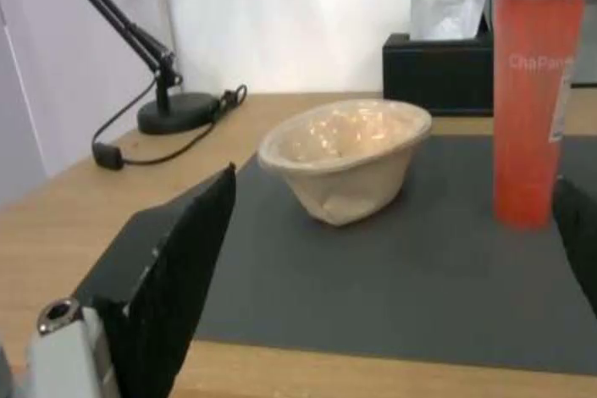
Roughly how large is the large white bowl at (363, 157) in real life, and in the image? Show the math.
Actual size: about 13.2 cm
Opposite edges: (314, 109), (397, 191)
Size in pixels = sqrt((397 - 314)^2 + (191 - 109)^2) = 117 px
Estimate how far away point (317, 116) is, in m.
0.495
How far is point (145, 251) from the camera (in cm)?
8.3
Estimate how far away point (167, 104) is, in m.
0.772
